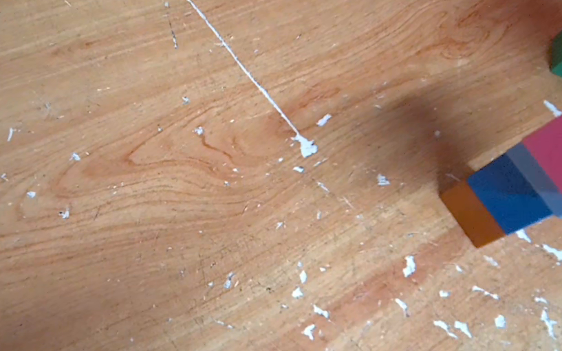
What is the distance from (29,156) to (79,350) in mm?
89

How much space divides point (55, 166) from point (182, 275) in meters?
0.078

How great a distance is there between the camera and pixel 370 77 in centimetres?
29.8

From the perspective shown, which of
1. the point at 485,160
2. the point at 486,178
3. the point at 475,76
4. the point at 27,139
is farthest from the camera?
the point at 475,76

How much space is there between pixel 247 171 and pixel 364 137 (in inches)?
2.86

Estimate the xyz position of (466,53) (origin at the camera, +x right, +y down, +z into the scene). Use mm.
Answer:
(111, -70, 336)

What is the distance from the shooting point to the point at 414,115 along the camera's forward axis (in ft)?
0.973

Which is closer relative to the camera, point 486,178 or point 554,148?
point 554,148

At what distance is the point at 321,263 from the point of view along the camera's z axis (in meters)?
0.233

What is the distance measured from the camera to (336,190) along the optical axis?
0.255 meters

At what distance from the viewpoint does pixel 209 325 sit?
20.0 centimetres

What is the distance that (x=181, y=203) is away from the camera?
21.9cm

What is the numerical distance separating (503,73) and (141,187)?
24.4cm

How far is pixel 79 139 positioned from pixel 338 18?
177mm

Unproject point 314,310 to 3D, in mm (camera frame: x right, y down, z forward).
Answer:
(14, 60, 222)

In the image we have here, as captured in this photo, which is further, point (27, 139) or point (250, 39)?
point (250, 39)

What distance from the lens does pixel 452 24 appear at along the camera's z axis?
344 mm

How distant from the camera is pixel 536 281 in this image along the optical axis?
0.900 feet

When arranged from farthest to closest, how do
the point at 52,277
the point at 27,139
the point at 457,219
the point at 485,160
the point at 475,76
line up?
the point at 475,76 → the point at 485,160 → the point at 457,219 → the point at 27,139 → the point at 52,277

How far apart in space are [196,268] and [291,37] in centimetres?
14.9

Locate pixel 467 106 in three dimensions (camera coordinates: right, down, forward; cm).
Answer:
(10.5, -3.7, 31.5)

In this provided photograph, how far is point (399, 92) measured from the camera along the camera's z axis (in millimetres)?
300

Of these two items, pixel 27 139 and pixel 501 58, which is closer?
pixel 27 139
